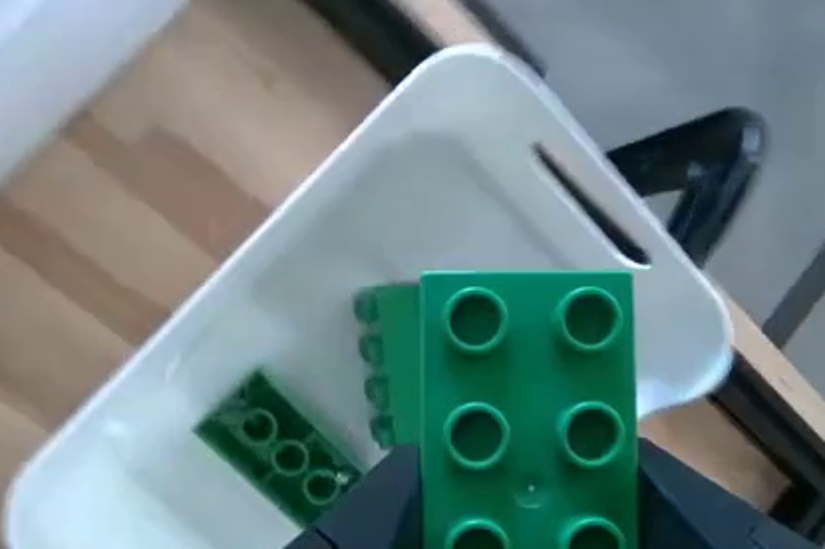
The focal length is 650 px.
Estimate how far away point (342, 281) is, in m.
0.261
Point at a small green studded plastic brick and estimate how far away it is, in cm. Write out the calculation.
Position in the image: (529, 410)
Edges: (424, 492), (637, 490)
Apparent span = sqrt((637 - 424)^2 + (492 - 490)^2) = 213 px
Real span: about 2.9 cm
Distance from the camera = focal length * real span / apparent span = 650 * 2.9 / 213 = 8.8 cm
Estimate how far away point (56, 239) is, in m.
0.236
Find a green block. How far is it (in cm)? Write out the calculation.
Position in the image: (255, 428)
Edges: (251, 478), (307, 421)
Apparent span = sqrt((307 - 251)^2 + (478 - 421)^2) = 80 px
Real span: about 2.9 cm
Distance from the camera = focal length * real span / apparent span = 650 * 2.9 / 80 = 23.6 cm
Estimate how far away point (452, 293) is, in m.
0.090
